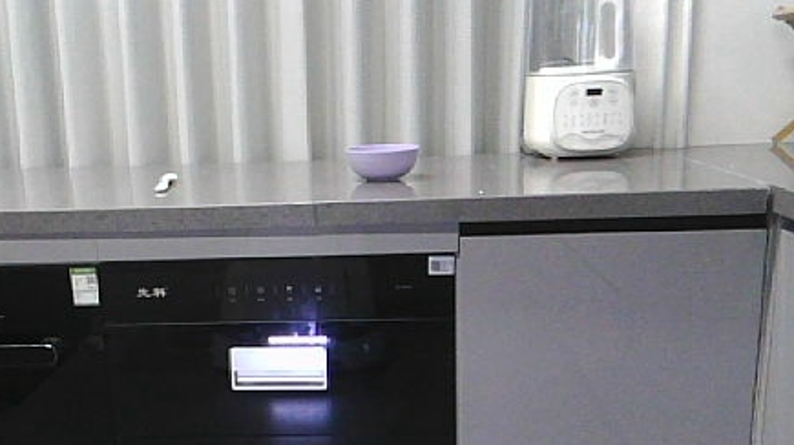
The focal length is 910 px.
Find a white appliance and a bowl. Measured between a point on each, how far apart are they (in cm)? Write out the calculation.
White appliance: pixel (579, 81), depth: about 176.1 cm
Bowl: pixel (380, 163), depth: about 159.3 cm
Difference across the image: about 43.7 cm
Depth difference = 176.1 - 159.3 = 16.8 cm
Straight-line distance = sqrt(difference across the image^2 + depth difference^2) = sqrt(43.7^2 + 16.8^2) = 46.8 cm
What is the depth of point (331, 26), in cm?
201.2
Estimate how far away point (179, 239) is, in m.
1.478
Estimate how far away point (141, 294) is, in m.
1.510
